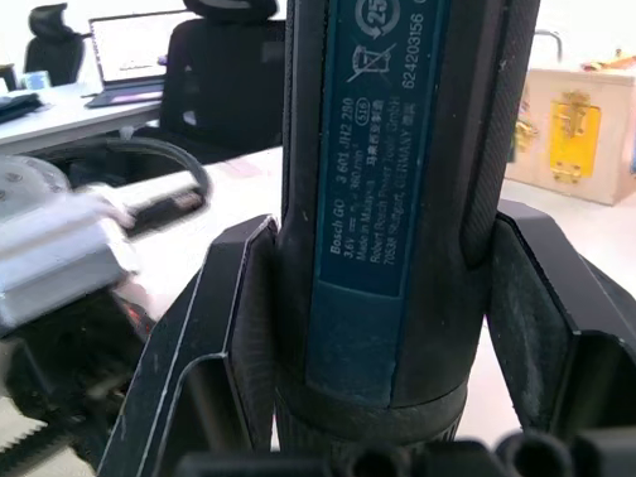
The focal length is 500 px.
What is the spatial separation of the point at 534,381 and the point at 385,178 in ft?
0.117

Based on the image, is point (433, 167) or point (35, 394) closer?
point (433, 167)

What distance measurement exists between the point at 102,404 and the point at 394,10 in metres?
0.168

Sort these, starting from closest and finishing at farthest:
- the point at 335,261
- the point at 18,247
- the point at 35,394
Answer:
the point at 335,261 → the point at 18,247 → the point at 35,394

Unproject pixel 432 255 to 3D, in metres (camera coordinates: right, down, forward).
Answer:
(0.017, 0.003, 0.074)

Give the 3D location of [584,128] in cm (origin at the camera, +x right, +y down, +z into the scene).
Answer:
(25.4, -10.5, 45.3)

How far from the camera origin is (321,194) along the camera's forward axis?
73 mm

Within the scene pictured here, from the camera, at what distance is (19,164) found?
213 mm

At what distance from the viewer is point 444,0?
0.194 feet

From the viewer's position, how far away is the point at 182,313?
2.73 inches

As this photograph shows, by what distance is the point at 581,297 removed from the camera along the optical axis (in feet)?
0.208

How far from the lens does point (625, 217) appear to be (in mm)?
416

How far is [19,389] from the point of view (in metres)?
0.175

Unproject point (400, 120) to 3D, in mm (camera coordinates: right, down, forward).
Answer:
(11, -16, 66)

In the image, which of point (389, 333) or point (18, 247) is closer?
point (389, 333)

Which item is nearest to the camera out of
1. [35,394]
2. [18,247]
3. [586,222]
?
[18,247]

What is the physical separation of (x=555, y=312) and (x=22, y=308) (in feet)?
0.479

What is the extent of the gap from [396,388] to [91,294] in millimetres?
116

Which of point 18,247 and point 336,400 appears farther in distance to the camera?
point 18,247

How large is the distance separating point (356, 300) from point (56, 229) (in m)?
0.112

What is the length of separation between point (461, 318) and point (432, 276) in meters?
0.012

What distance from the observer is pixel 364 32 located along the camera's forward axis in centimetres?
6.3

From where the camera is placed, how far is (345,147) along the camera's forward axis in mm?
69
